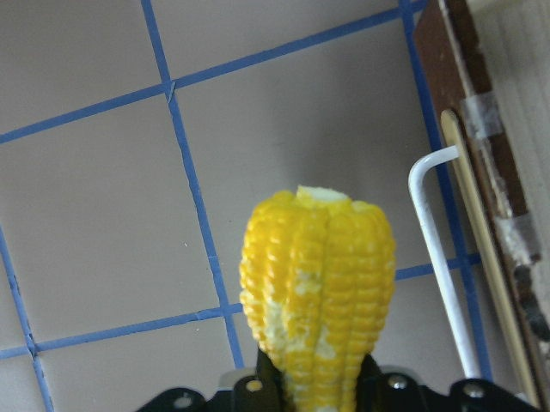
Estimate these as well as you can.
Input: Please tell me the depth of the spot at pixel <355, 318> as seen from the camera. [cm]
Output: 11.5 centimetres.
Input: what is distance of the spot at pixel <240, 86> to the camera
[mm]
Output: 400 millimetres.
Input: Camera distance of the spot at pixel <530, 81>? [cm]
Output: 24.9 centimetres.
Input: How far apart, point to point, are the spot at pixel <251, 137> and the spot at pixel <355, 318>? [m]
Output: 0.309 metres.
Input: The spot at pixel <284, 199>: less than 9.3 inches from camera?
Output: Yes.
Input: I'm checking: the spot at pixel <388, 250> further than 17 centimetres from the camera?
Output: No.
